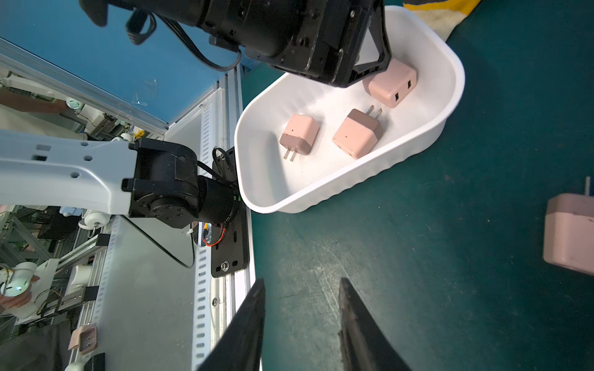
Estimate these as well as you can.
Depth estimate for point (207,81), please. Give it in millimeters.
About 524 millimeters
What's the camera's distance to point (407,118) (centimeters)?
About 23.9 centimeters
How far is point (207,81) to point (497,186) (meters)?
About 0.575 meters
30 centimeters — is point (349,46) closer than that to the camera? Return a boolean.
True
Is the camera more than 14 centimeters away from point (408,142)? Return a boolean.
True
